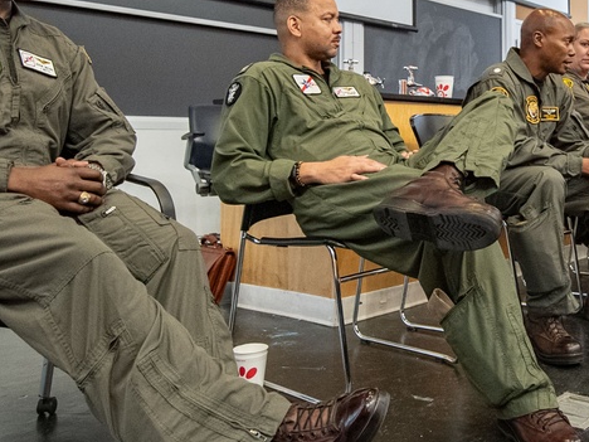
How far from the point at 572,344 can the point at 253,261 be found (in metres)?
1.42

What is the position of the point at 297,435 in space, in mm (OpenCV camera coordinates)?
(7, 308, 951)

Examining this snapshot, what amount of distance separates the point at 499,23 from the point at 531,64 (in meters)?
3.87

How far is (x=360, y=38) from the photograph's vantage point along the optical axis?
450cm

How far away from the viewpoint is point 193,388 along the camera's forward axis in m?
0.94

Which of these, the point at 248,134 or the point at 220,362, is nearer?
the point at 220,362

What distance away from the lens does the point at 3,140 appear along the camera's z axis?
3.99 feet

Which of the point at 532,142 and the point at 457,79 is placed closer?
the point at 532,142

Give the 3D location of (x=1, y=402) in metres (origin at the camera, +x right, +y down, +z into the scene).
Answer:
(-0.70, 0.44, 1.69)

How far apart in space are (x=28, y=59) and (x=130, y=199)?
317 mm

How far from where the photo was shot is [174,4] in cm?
363

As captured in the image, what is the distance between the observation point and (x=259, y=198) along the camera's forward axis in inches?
60.0

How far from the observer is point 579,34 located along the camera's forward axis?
2.63 m

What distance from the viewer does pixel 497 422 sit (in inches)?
52.1

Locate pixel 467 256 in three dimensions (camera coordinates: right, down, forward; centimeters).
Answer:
(34, 7, 125)

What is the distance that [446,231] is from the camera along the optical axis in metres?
1.17

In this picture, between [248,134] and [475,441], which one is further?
[248,134]

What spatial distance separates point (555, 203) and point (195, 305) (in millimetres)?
1085

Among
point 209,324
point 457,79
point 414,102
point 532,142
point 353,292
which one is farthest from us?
point 457,79

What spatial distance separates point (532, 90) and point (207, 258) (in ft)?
4.06

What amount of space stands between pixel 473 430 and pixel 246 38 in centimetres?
303

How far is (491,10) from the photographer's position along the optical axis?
5.59 metres

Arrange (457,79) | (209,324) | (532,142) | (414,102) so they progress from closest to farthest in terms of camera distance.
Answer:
(209,324) < (532,142) < (414,102) < (457,79)
